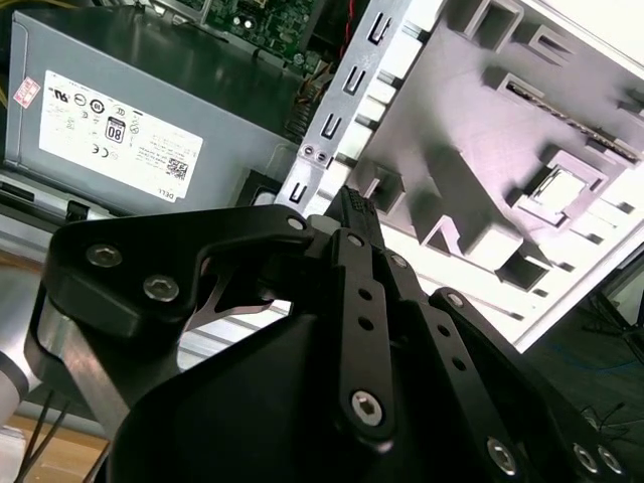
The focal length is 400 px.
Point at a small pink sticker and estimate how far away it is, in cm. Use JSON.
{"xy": [25, 95], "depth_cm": 19.1}
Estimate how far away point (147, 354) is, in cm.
7.4
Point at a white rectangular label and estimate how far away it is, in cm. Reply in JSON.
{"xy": [95, 131], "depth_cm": 20.0}
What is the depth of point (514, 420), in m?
0.091
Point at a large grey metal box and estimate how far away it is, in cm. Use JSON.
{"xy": [173, 72], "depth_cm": 20.2}
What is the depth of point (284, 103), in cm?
24.8
